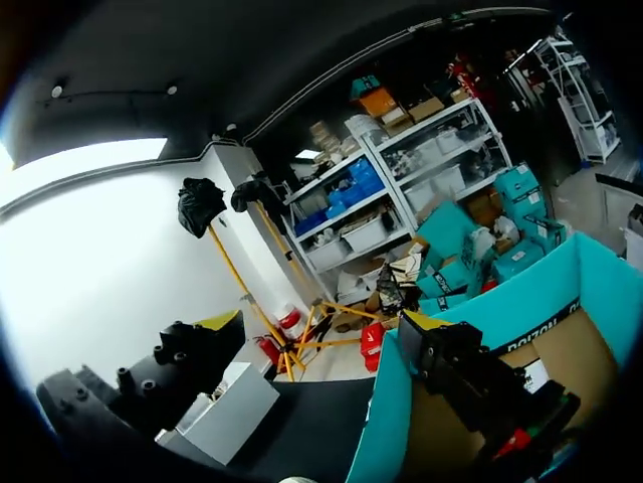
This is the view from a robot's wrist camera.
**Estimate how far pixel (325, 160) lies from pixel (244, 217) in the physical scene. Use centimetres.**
The segment joining pixel (244, 217) and pixel (325, 160) has a length of 105.1 cm.

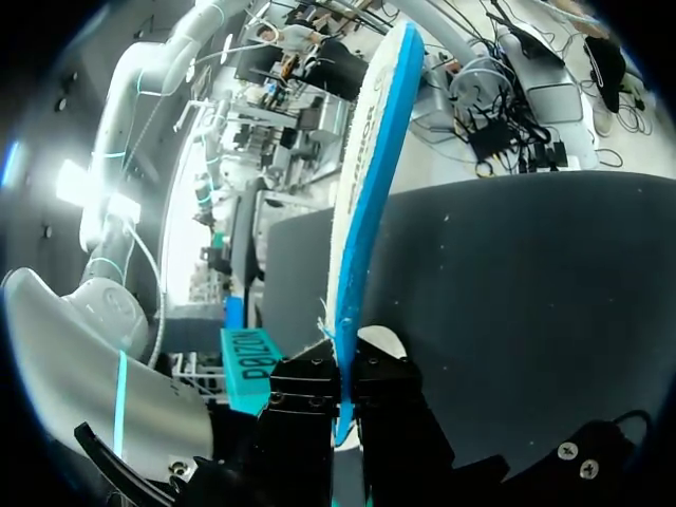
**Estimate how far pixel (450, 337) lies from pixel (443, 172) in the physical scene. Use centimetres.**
The segment joining pixel (443, 172) and pixel (450, 337) has a length of 95.2 cm.

